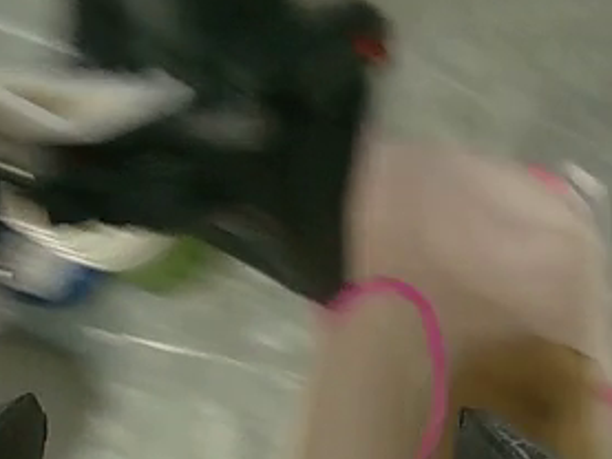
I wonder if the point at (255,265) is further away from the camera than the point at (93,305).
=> no
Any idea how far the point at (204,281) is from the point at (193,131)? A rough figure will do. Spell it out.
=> forty-two centimetres
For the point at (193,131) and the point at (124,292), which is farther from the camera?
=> the point at (124,292)
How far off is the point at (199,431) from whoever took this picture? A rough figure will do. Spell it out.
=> fifty-seven centimetres
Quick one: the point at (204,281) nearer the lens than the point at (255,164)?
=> no
